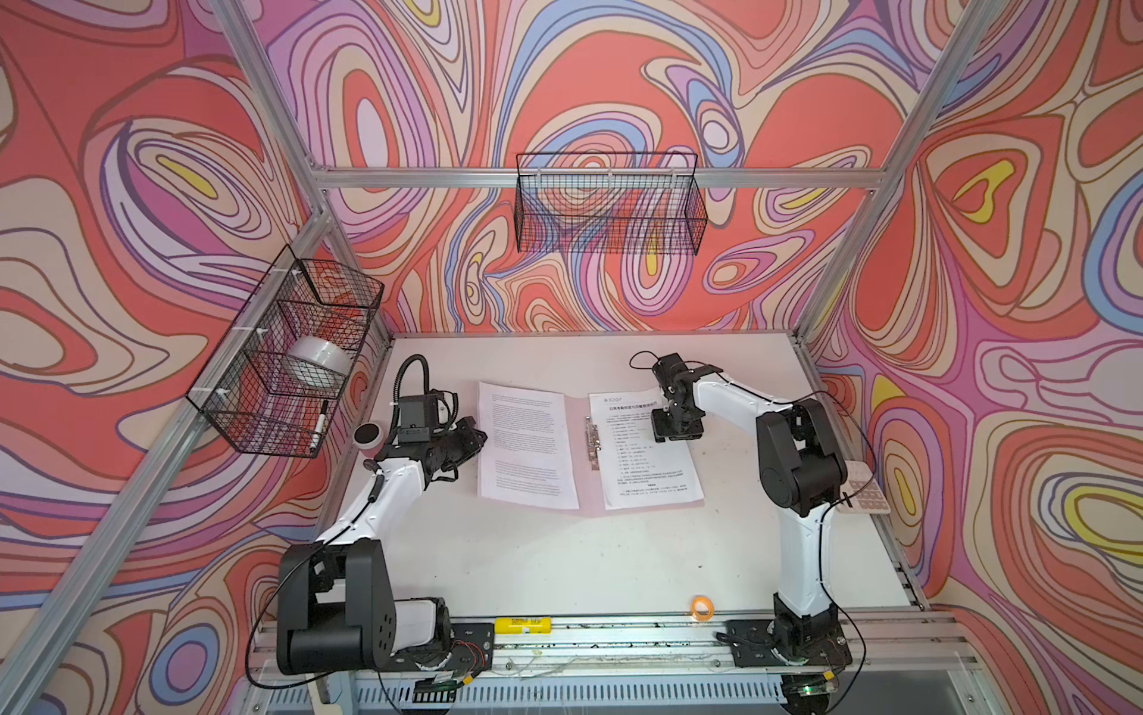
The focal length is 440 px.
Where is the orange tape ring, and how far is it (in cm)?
(699, 600), 79.0 cm
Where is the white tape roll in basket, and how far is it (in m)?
(321, 362), 0.735 m
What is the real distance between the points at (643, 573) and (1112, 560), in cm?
63.0
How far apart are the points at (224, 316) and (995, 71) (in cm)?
129.9
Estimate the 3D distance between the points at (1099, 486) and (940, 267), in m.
0.42
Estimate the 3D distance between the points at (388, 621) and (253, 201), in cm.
74.9
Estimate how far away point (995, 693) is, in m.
0.71
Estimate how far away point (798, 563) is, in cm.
61.7
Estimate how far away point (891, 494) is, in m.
0.93
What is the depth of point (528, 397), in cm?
105.2
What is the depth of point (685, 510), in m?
0.91
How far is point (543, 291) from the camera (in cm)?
117.1
